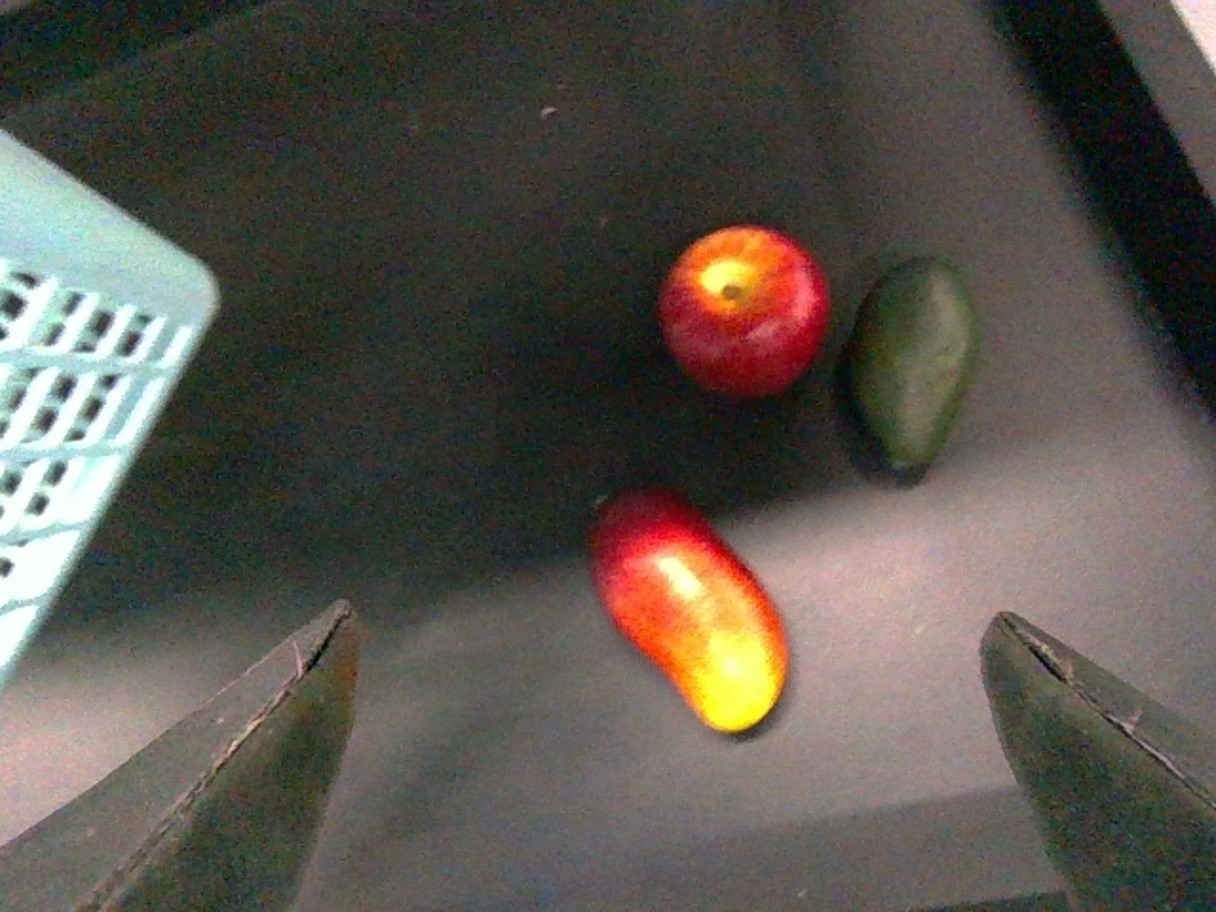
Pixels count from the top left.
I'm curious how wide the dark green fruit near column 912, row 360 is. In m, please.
0.055 meters
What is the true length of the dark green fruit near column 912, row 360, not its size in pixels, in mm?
91 millimeters
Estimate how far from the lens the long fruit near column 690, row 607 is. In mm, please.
333 millimeters
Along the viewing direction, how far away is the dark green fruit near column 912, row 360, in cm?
33.7 centimeters
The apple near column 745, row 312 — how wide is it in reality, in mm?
79 millimeters
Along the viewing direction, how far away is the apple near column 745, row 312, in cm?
34.5 centimeters
